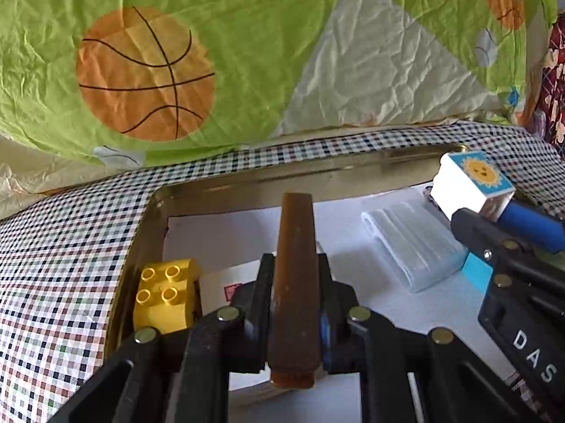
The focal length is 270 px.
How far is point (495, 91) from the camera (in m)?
0.350
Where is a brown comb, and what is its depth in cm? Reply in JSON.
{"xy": [293, 337], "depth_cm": 7.2}
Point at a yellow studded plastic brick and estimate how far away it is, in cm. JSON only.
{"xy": [168, 305], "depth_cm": 11.9}
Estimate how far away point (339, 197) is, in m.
0.237
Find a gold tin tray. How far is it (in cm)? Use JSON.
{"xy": [386, 169], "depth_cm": 23.1}
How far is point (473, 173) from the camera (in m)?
0.124
